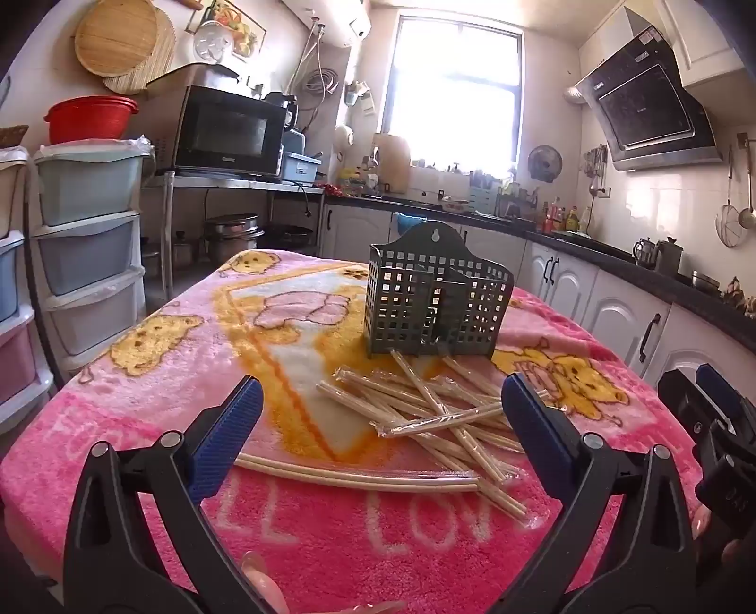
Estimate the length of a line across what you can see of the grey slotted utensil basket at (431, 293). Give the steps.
True size ~ 17.3 cm
Opposite edges: (437, 353), (440, 222)
Size in pixels = sqrt((440 - 437)**2 + (353 - 222)**2) = 131 px
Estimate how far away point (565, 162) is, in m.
1.769
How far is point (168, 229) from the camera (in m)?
0.619
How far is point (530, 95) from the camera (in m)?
1.694
